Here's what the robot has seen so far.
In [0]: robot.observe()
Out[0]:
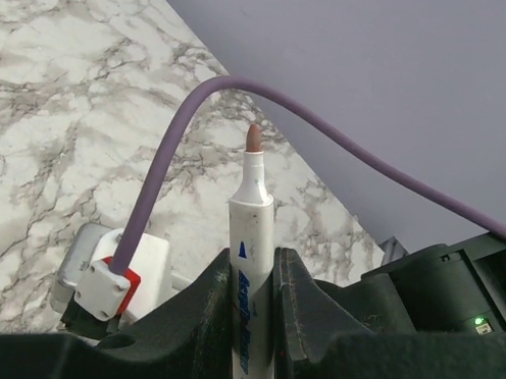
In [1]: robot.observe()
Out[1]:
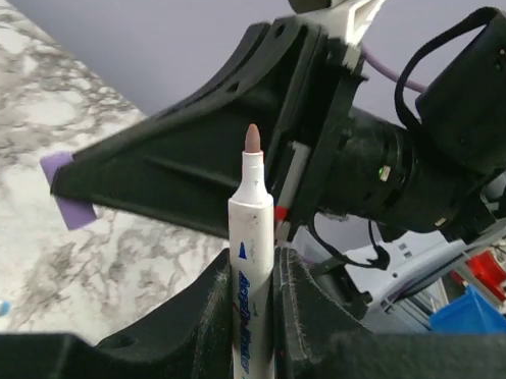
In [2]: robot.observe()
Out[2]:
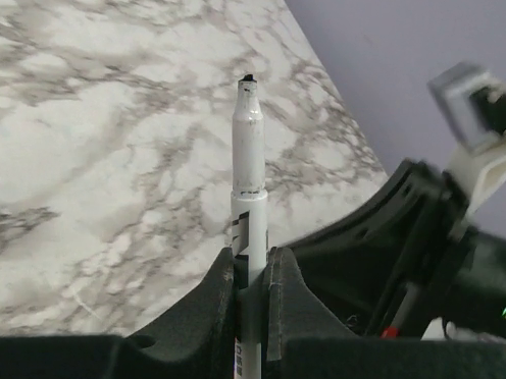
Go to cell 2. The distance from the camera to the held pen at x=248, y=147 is eleven centimetres.
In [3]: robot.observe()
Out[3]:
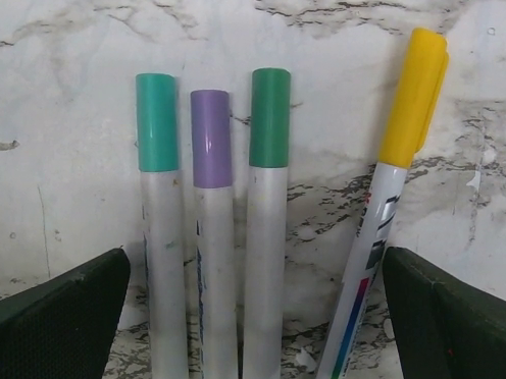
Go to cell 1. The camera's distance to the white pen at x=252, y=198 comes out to eleven centimetres.
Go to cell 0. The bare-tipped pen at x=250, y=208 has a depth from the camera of eleven centimetres.
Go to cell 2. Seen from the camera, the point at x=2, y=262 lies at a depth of thirty-two centimetres.
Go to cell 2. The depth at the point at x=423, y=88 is seventy-three centimetres.
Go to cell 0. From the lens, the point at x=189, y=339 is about seven centimetres away.
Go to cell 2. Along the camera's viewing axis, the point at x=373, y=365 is three centimetres out.
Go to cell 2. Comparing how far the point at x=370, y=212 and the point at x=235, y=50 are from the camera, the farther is the point at x=235, y=50.
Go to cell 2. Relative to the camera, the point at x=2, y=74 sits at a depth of thirty-eight centimetres.
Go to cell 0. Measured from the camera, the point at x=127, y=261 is nineteen centimetres away.
